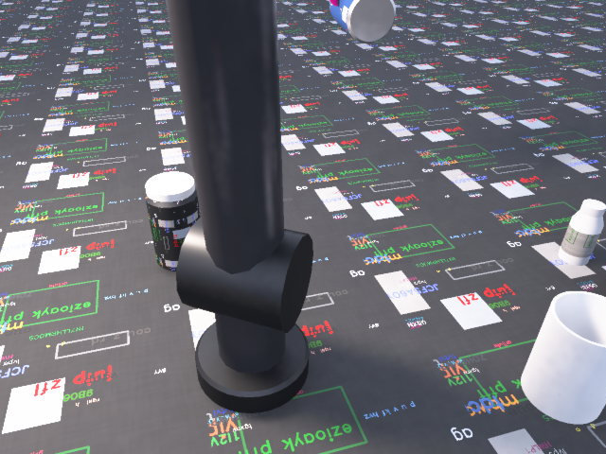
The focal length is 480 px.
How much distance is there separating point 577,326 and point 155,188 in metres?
0.542

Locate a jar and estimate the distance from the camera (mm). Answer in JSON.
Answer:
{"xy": [170, 214], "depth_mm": 658}

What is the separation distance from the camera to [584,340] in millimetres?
470

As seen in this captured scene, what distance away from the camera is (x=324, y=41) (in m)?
2.002

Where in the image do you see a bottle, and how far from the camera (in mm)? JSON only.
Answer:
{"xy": [582, 233], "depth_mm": 729}

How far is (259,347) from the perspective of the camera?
50.4 cm

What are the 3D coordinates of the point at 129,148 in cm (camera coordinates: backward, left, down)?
(-108.7, 39.9, -17.9)

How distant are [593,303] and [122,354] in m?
0.539

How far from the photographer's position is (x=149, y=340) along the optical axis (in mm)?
605

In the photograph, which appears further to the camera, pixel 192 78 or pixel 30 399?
pixel 30 399

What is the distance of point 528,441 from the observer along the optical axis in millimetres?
507

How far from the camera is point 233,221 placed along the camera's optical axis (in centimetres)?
40.7

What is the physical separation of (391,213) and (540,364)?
401 mm

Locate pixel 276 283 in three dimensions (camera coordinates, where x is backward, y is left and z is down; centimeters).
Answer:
(-43.4, 2.5, 5.1)

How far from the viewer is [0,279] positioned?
2.281 feet

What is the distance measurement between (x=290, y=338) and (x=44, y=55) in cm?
173.8

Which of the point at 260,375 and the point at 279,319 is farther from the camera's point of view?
the point at 260,375

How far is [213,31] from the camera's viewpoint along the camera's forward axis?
0.313 m

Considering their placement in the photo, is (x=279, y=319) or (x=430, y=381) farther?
(x=430, y=381)

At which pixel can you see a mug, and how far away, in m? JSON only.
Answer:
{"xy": [579, 364], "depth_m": 0.484}
